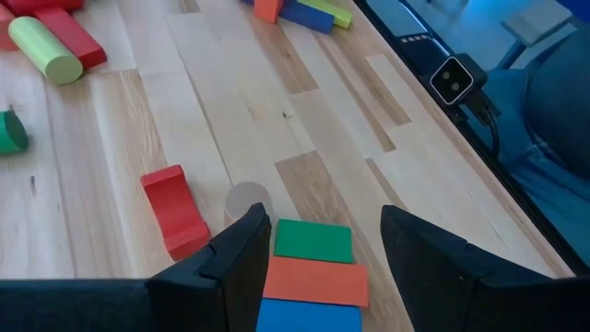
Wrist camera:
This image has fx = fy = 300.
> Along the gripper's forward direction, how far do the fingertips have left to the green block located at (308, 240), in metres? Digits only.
0.104
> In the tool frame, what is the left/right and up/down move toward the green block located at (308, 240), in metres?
left 0.002 / down 0.076
